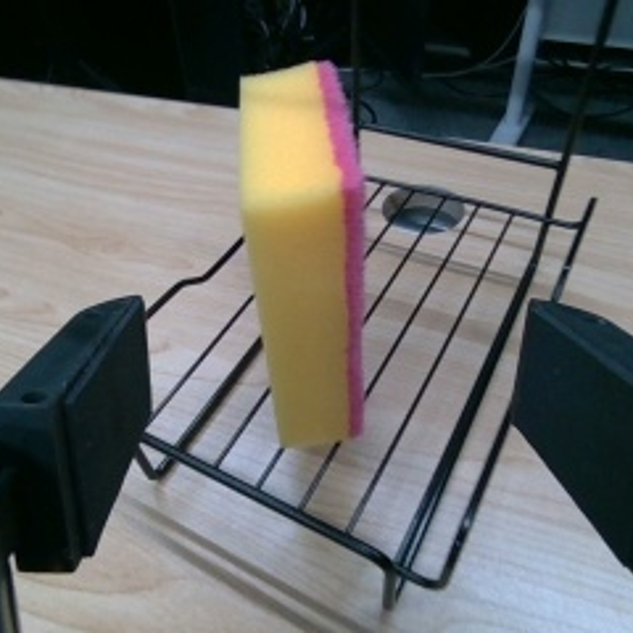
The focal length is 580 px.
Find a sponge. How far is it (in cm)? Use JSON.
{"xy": [301, 170], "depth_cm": 13.8}
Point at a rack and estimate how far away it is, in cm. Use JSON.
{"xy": [383, 491], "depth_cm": 23.0}
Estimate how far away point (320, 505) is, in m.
0.229
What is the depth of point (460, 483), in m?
0.229
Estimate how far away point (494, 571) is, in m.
0.205
